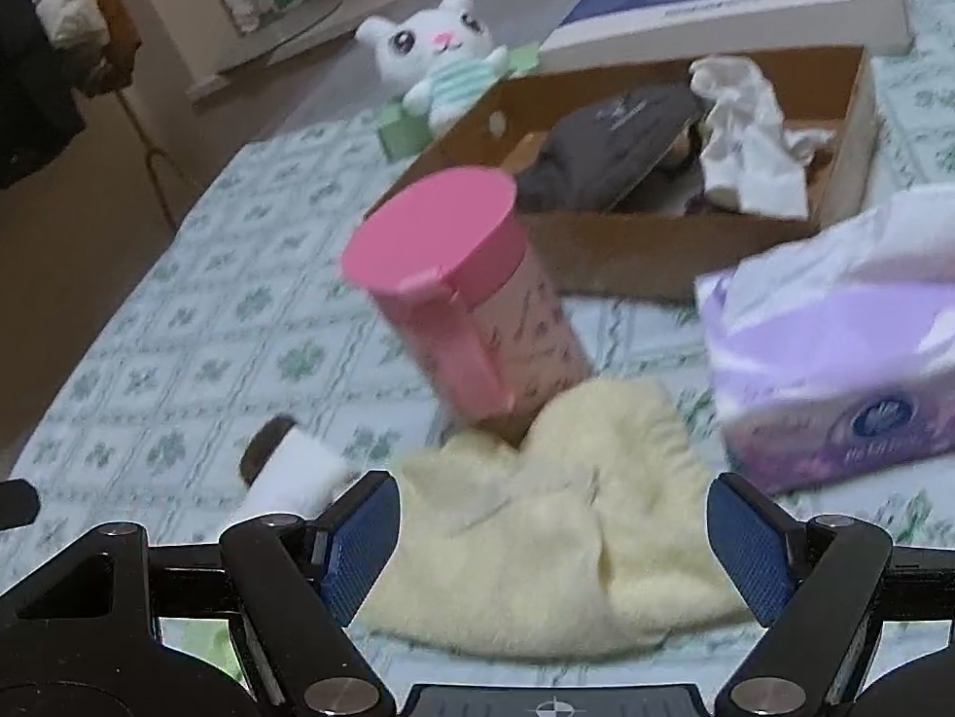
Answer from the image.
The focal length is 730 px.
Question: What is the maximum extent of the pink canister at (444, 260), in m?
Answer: 0.133 metres

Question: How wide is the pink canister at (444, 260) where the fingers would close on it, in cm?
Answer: 7.6 centimetres

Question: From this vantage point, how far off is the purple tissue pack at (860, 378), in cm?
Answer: 27.3 centimetres

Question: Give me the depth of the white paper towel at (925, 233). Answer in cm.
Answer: 27.8 centimetres

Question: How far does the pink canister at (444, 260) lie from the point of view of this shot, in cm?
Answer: 31.8 centimetres

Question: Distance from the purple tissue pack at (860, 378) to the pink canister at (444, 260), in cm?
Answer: 18.3 centimetres

